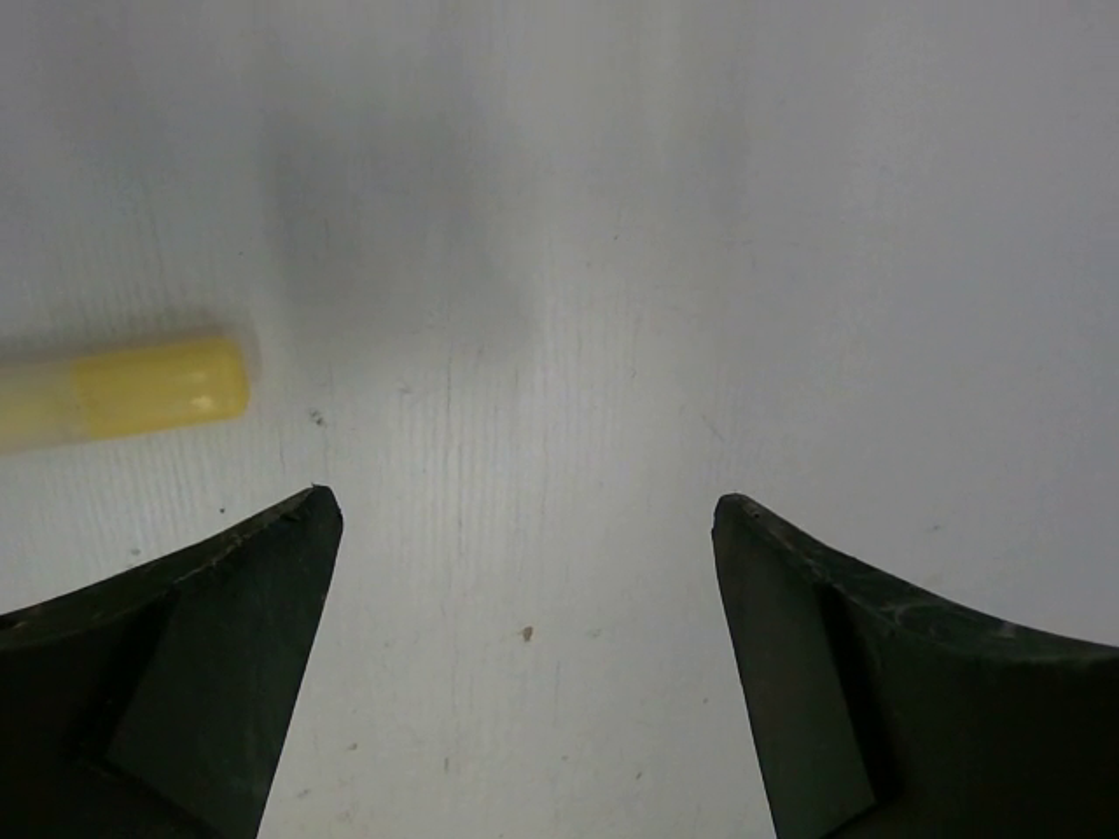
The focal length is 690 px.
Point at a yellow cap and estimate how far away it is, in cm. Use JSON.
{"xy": [123, 388], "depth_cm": 18.2}
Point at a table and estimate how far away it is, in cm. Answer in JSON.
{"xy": [577, 210], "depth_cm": 22.1}
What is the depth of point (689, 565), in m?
0.285
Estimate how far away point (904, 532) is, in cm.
31.6
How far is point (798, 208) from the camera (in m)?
0.244
